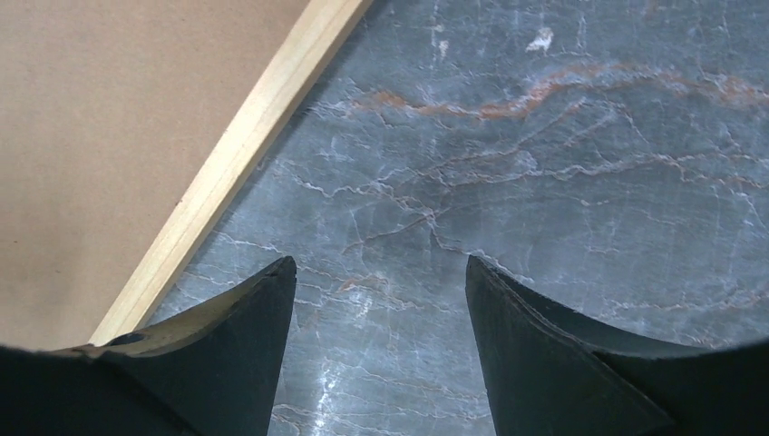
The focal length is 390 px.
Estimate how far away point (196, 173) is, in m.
0.182
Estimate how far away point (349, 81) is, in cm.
16.4
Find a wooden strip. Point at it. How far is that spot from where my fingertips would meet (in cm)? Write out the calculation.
Where the fingertips would meet: at (379, 264), depth ≈ 14.9 cm
Wooden strip: at (329, 17), depth ≈ 15.4 cm
Ahead = object depth - fingertip depth = 15.4 - 14.9 = 0.5 cm
Right of the fingertips ≈ -2.0 cm
Down from the fingertips ≈ -9.7 cm
Distance = √(ahead² + right² + down²) = √(0.5² + (-2.0)² + (-9.7)²) = 9.9 cm
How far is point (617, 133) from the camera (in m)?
0.161
